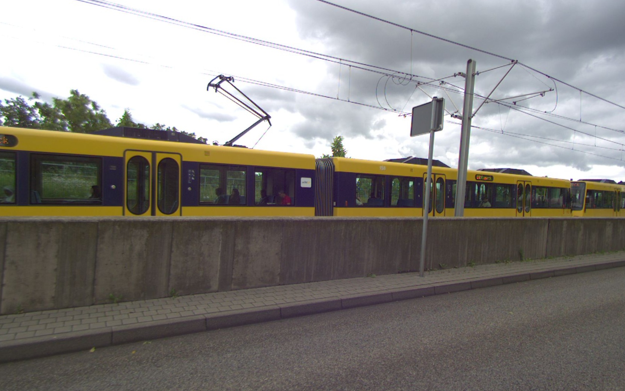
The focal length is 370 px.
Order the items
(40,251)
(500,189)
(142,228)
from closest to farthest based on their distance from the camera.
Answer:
(40,251) < (142,228) < (500,189)

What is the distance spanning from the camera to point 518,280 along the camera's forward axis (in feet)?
25.1

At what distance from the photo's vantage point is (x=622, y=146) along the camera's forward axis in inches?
1023

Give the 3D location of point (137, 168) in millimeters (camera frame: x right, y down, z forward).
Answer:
(-5367, -782, 11197)

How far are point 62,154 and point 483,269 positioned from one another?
9.82 m

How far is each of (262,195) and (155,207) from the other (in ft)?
11.4

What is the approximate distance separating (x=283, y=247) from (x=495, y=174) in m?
15.9

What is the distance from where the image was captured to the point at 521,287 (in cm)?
703

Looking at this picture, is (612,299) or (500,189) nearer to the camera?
(612,299)

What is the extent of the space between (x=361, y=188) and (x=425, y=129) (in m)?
6.48

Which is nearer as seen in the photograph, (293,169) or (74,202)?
(74,202)

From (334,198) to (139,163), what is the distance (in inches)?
257

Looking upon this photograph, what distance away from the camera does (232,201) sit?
1344 centimetres

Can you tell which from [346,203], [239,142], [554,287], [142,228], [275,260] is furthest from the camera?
[346,203]

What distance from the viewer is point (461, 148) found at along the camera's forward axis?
1549cm

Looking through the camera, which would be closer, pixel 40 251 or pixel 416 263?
pixel 40 251

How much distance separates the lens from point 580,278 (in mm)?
8099

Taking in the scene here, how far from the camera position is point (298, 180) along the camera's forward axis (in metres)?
14.3

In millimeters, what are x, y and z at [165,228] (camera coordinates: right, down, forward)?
(-1999, 431, 4976)

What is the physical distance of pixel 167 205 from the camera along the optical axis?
12.3 m

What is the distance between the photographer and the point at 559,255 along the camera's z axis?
33.2 ft

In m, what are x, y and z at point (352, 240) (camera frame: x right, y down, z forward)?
(0.72, 0.78, 6.68)

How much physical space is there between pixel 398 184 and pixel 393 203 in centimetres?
80
